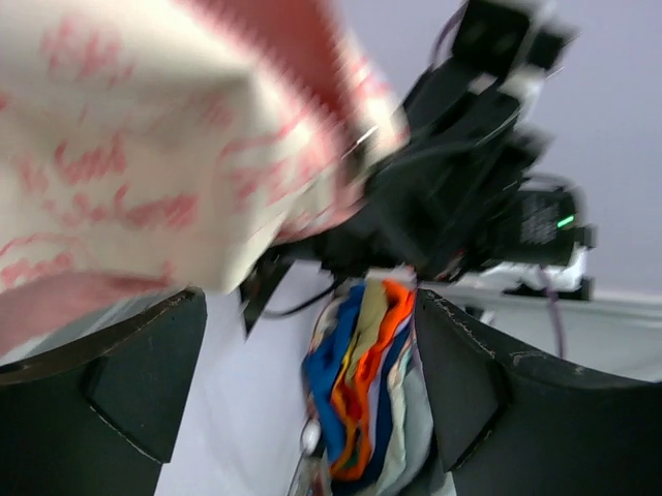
Order the spot at (x=416, y=250) and the spot at (x=648, y=329) by distance to the camera: which is closest?
Answer:
the spot at (x=416, y=250)
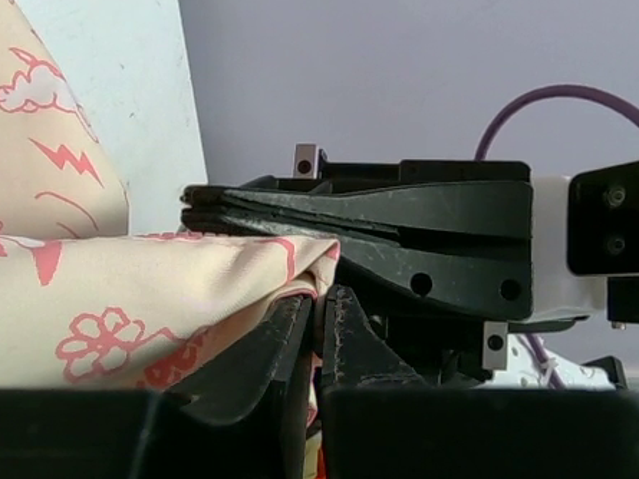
Order the spot at (x=500, y=339) and the spot at (x=431, y=12) by distance to the camera: which is closest?
Answer:
the spot at (x=500, y=339)
